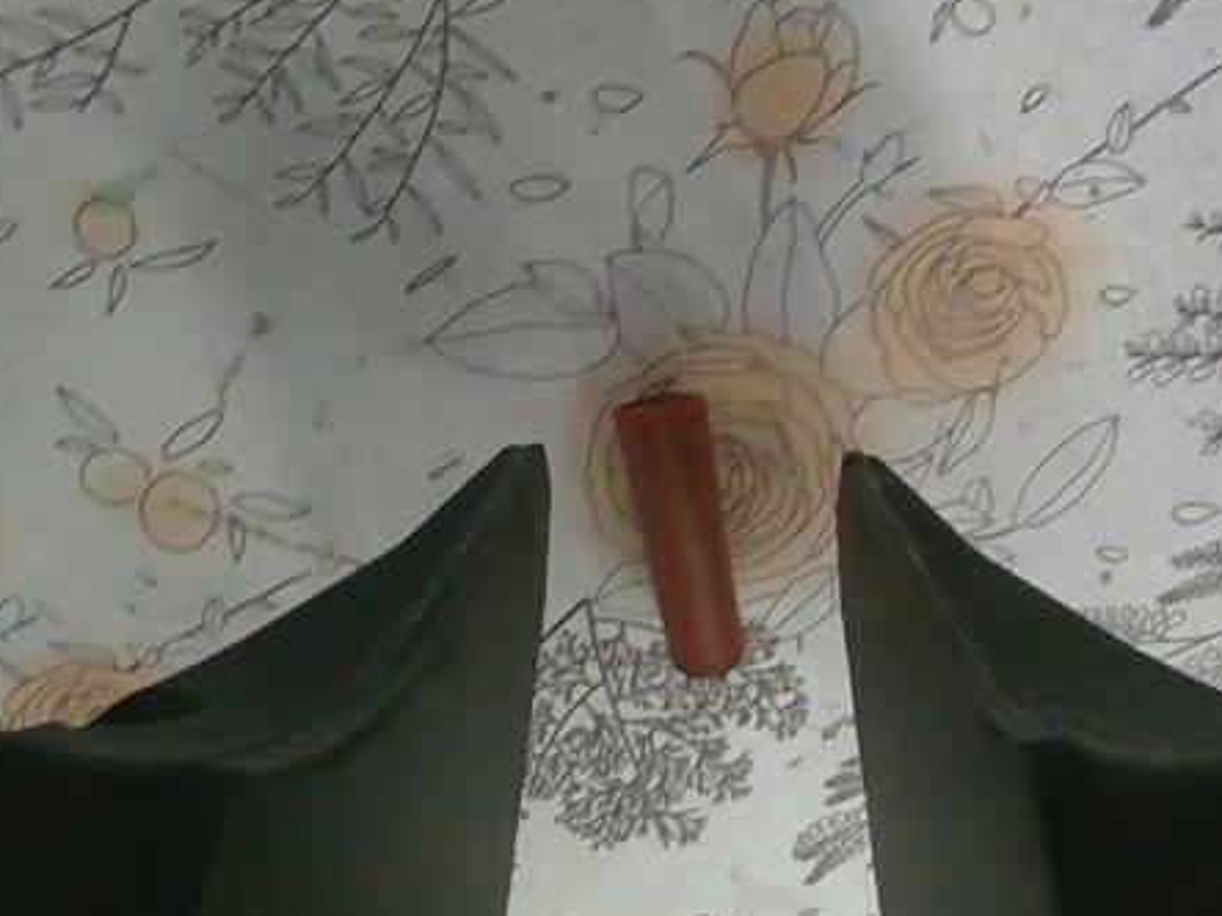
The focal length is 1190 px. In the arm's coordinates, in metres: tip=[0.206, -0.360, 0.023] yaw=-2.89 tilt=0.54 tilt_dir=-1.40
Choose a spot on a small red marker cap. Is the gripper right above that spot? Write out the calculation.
Small red marker cap: at (663, 423)
Going straight down, the gripper lands at: (696, 458)
Offset right in the picture: about -0.005 m
Offset up in the picture: about 0.005 m
Picture right, in the arm's axes = (cos(yaw), sin(yaw)) = (cos(-2.89), sin(-2.89)) = (-0.969, -0.249)
Picture up, in the arm's axes = (-sin(yaw), cos(yaw)) = (0.249, -0.969)
Move = offset right * picture right + offset up * picture up = -0.005 * (-0.969, -0.249) + 0.005 * (0.249, -0.969) = (0.006, -0.004) m
Goal = tip + move = (0.206, -0.360) + (0.006, -0.004) = (0.212, -0.364) m
Distance to move = sqrt(0.006^2 + (-0.004)^2) = 0.007 m
Lined up (within 0.02 m)? 0.007 < 0.02, so yes
